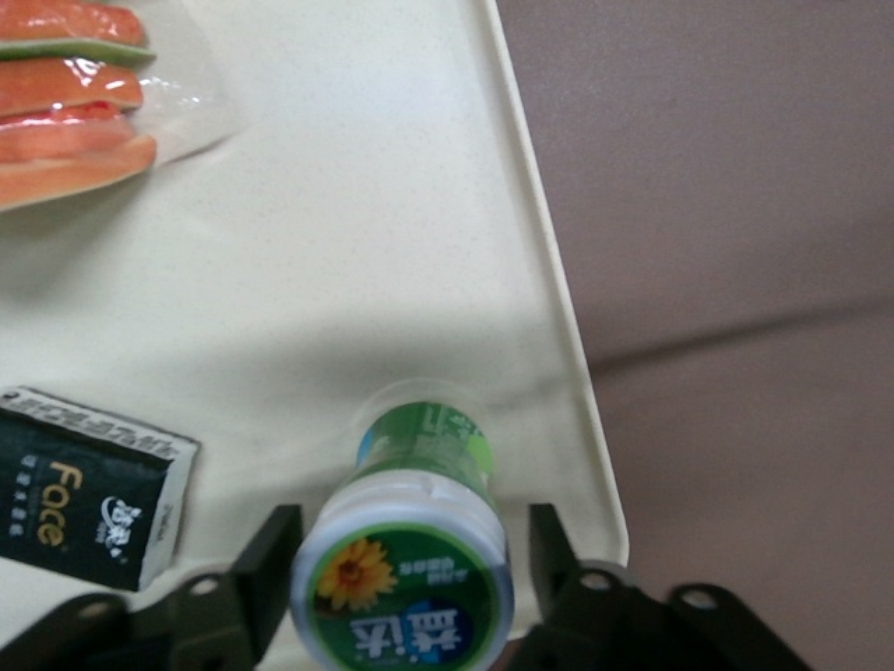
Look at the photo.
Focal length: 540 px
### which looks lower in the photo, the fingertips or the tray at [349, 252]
the fingertips

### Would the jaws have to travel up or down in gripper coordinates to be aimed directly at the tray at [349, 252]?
up

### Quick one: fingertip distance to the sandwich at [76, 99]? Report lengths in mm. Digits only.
160

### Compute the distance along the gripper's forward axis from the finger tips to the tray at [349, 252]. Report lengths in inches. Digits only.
1.9

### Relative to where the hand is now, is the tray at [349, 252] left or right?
left

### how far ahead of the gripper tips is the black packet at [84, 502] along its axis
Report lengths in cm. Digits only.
2.6

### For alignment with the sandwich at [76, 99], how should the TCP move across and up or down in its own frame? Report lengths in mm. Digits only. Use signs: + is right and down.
[-102, -122]

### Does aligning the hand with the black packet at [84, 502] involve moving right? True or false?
false

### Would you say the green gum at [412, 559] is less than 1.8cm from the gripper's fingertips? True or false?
false

